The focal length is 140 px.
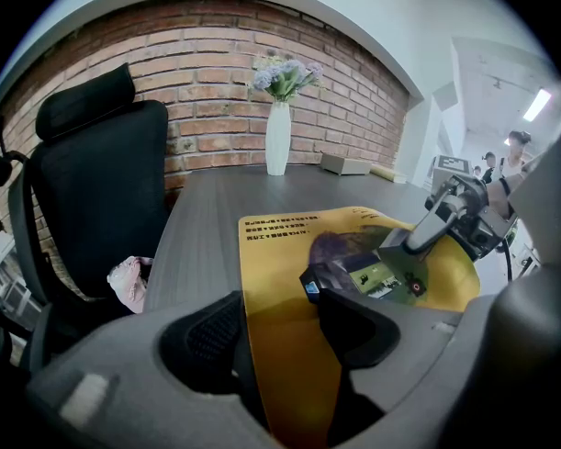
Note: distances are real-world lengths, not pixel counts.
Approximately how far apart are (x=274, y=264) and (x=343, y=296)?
0.272 ft

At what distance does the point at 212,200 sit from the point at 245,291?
0.660 ft

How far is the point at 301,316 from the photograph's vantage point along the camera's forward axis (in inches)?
3.88

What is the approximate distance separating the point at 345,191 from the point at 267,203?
9.12 inches

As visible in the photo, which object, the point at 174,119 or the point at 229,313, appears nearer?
the point at 229,313

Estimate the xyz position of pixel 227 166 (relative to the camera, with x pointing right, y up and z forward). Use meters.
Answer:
(-0.203, 0.222, 0.487)

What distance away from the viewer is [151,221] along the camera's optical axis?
320 millimetres

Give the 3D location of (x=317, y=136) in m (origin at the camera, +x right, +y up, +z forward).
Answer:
(0.169, 0.406, 0.566)

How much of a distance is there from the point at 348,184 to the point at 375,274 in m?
0.361

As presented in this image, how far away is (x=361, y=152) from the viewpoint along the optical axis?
0.724m

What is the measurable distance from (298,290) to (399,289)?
0.114 metres

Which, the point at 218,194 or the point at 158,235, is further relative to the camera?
the point at 158,235

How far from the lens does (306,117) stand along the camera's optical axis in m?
0.498

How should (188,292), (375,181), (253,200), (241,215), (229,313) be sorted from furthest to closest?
(375,181)
(253,200)
(241,215)
(188,292)
(229,313)

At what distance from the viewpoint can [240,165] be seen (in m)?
0.507

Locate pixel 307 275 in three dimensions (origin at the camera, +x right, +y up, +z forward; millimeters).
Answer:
(27, -50, 132)

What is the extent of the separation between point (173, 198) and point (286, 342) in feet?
1.922

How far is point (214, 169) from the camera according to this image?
45.3 cm

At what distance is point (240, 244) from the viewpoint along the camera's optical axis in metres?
0.161

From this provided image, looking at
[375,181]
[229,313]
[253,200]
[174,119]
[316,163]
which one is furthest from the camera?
[316,163]

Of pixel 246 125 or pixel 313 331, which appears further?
pixel 246 125

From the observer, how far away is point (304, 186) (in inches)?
13.77

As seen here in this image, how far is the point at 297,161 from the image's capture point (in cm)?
59.5
